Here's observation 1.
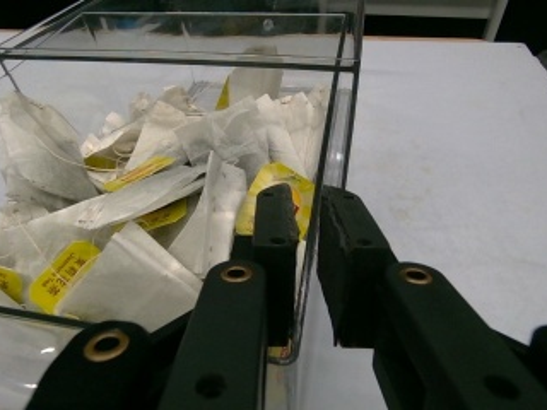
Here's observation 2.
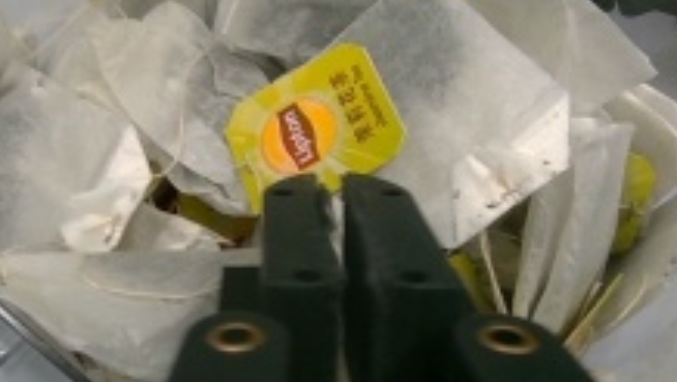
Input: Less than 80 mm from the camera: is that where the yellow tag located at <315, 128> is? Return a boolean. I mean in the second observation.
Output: false
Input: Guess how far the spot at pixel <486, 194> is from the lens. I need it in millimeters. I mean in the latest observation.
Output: 112
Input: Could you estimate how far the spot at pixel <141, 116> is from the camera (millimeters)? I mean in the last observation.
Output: 133
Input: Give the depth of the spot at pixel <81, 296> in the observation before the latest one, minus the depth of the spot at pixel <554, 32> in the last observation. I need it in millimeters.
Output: -29
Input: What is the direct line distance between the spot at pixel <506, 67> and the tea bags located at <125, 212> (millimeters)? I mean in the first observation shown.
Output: 393
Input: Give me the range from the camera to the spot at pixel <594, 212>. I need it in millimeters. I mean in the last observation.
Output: 124
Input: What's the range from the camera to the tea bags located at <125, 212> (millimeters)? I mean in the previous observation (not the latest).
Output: 110
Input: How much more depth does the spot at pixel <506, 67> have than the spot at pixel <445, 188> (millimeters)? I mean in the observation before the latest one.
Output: 116
